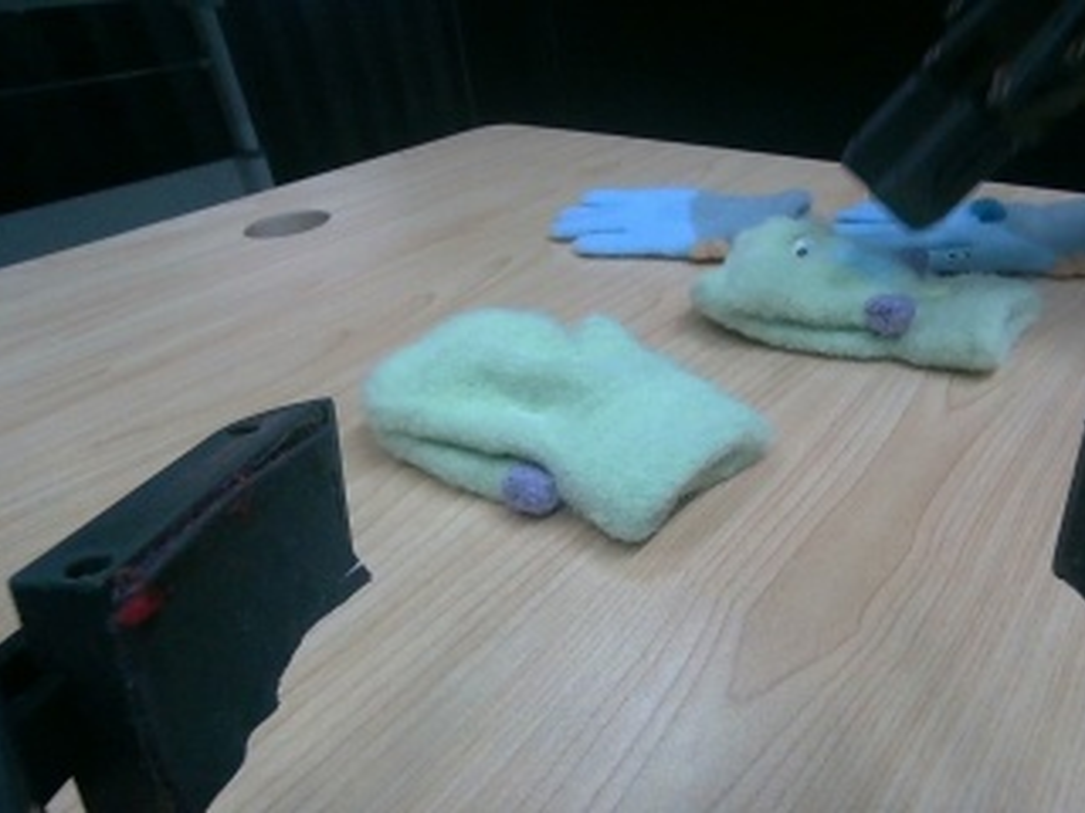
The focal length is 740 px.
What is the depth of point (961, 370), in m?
0.252
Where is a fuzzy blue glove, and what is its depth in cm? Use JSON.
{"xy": [666, 221], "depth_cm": 36.7}
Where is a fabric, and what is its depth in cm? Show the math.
Location: (530, 408)
Edges: (400, 352), (723, 476)
Size in pixels = √((723 − 400)² + (476 − 352)²) = 346 px
Physical size ≈ 10.7 cm
Depth = focal length × physical size / size in pixels = 740 × 10.7 / 346 = 22.9 cm
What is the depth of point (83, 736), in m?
0.061
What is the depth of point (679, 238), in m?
0.351
